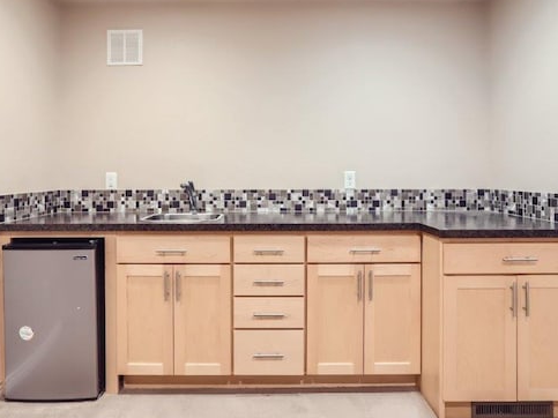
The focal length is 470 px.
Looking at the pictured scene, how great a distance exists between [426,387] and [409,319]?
0.34m

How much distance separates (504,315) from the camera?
6.93 ft

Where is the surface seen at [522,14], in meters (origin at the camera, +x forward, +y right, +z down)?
(2.61, 1.36, -1.09)

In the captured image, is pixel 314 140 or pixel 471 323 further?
pixel 314 140

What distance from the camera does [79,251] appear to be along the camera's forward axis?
2.26 m

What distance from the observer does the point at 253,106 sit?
9.86ft

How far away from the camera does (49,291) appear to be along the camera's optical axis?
2272 mm

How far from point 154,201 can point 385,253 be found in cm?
152

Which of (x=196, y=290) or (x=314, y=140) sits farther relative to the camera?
(x=314, y=140)

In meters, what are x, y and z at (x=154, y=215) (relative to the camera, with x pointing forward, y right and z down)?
(2.91, -0.78, 0.04)

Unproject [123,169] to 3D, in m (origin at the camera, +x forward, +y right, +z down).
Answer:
(3.02, -1.02, -0.26)

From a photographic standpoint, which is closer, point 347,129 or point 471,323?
point 471,323

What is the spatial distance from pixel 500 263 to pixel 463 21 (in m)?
1.74

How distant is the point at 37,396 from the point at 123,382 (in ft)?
1.34

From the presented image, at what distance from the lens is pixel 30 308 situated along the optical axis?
7.45ft

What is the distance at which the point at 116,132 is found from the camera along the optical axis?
301 cm

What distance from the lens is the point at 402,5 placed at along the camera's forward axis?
2998 millimetres

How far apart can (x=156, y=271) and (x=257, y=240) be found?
54 centimetres

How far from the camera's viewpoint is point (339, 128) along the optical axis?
3.02 meters

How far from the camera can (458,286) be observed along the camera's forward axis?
211 cm

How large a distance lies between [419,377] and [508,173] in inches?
51.9
